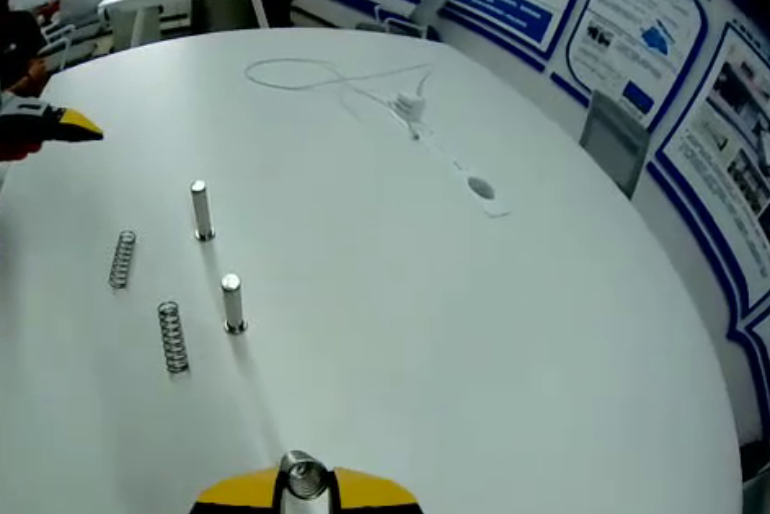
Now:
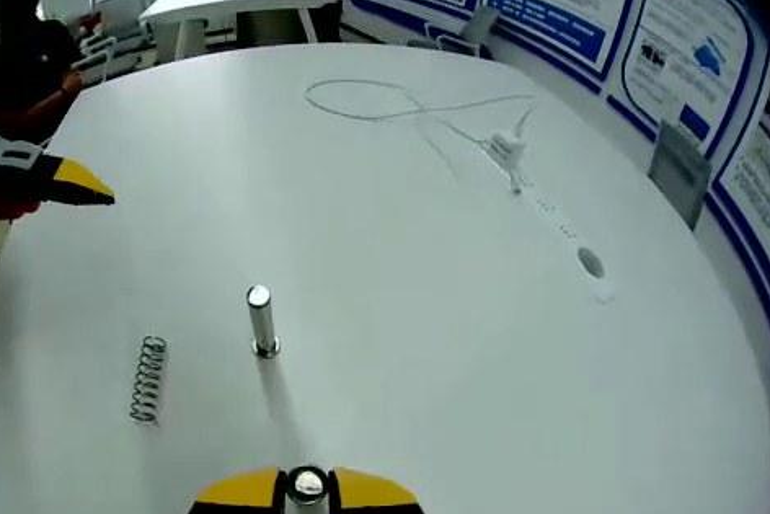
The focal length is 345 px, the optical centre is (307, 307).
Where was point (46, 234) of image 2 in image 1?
[35, 183]
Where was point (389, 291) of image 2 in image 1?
[295, 201]
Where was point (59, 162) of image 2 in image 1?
[63, 111]
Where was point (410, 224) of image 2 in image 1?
[316, 159]
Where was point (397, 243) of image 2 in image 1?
[304, 172]
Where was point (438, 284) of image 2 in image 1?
[334, 197]
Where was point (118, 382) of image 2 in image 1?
[97, 269]
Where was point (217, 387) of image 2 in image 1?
[169, 263]
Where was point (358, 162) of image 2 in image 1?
[280, 120]
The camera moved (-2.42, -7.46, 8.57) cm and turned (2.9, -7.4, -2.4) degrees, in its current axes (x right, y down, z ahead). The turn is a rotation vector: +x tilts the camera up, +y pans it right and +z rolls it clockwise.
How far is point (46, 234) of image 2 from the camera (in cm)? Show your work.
Match in image 1: (35, 183)
Lens distortion: too large to triangulate
Estimated depth ≈ 26.7 cm
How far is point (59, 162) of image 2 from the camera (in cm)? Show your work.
Match in image 1: (63, 111)
Lens distortion: too large to triangulate
Estimated depth ≈ 16.4 cm
